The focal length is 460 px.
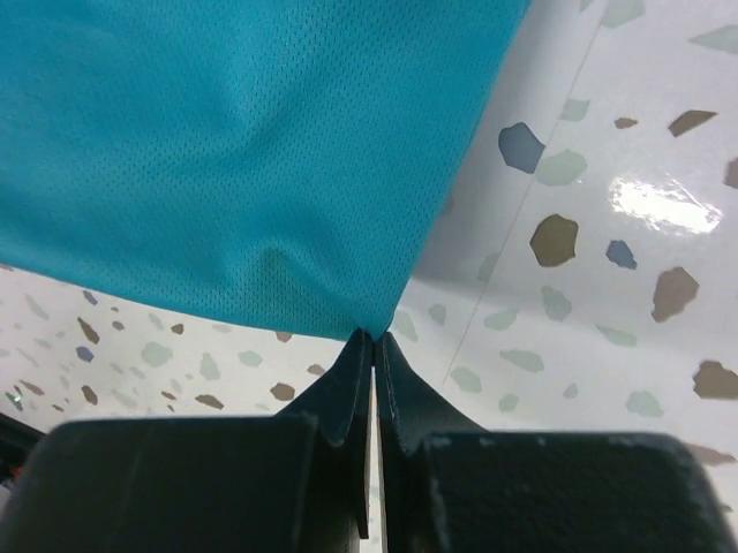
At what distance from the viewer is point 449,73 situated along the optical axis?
0.355 feet

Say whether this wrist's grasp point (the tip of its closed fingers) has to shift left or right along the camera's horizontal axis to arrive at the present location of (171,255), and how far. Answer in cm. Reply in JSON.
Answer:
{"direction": "left", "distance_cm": 6.0}

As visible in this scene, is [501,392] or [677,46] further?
[501,392]

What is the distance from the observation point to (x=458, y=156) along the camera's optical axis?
116mm

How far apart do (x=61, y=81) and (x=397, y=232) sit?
0.102 m

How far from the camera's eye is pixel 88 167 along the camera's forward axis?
129 millimetres

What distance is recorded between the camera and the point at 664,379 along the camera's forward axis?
161mm

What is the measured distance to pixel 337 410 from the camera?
0.081 metres

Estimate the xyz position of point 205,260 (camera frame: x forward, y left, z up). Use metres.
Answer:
(0.134, 0.051, 0.007)

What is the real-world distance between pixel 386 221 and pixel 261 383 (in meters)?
0.149

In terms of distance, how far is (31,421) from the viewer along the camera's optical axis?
1.204ft

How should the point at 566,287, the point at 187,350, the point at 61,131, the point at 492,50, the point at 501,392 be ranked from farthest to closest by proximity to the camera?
the point at 187,350, the point at 501,392, the point at 566,287, the point at 61,131, the point at 492,50

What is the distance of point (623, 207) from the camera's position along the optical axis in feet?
0.440

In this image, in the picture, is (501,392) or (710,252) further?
(501,392)

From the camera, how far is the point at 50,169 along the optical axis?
132 millimetres

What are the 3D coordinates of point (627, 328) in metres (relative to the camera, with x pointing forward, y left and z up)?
(0.155, -0.086, -0.016)

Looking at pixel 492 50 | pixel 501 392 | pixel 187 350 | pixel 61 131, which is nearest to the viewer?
pixel 492 50

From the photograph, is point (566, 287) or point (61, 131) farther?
point (566, 287)

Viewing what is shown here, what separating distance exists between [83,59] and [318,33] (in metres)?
0.069

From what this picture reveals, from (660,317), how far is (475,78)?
10.1 cm

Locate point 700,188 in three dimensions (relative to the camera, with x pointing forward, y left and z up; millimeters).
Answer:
(125, -90, 27)

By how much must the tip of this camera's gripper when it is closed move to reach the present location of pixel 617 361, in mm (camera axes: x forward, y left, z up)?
(14, -88, -10)

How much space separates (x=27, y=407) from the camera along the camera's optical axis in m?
0.355

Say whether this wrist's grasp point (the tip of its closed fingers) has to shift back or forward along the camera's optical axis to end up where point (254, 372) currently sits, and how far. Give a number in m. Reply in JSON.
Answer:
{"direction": "forward", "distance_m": 0.086}

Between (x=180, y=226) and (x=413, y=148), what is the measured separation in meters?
0.070

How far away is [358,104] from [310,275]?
4.8 cm

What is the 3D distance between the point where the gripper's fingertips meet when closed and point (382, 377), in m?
0.049
